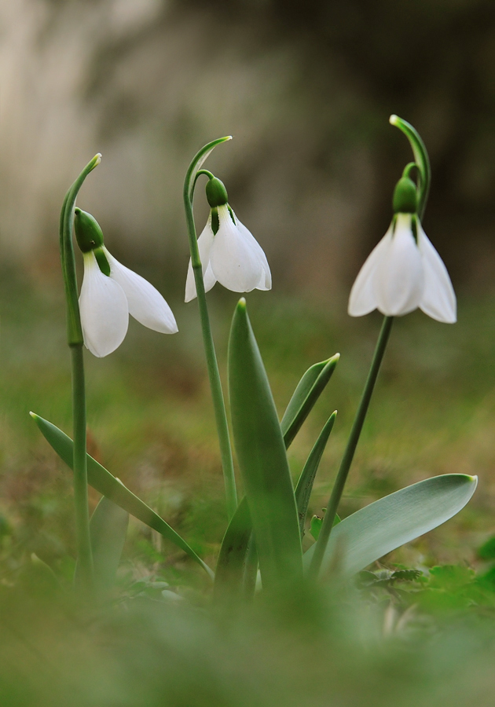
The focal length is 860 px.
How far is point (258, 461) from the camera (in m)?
0.209
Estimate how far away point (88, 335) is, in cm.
20.3
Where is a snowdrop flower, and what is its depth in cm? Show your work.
Location: (112, 293)
Endpoints: (75, 210), (126, 332)
Span in pixels = √((126 - 75)² + (332 - 210)²) = 132 px
Actual span ≈ 3.2 cm
Depth = focal length · actual span / span in pixels = 860 · 3.2 / 132 = 20.8 cm
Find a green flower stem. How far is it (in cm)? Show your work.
Location: (78, 378)
Endpoints: (85, 167), (85, 588)
Span in pixels = 588 - 167 = 421 px
Actual span ≈ 10.0 cm
Depth = focal length · actual span / span in pixels = 860 · 10.0 / 421 = 20.4 cm
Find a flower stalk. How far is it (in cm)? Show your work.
Location: (380, 347)
Endpoints: (314, 576), (418, 133)
Span in pixels = √((418 - 314)² + (576 - 133)²) = 455 px
Actual span ≈ 10.2 cm
Depth = focal length · actual span / span in pixels = 860 · 10.2 / 455 = 19.3 cm
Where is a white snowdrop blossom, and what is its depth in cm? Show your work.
Location: (404, 276)
Endpoints: (382, 238), (438, 320)
Span in pixels = √((438 - 382)² + (320 - 238)²) = 99 px
Actual span ≈ 2.1 cm
Depth = focal length · actual span / span in pixels = 860 · 2.1 / 99 = 18.2 cm
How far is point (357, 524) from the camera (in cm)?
23.3
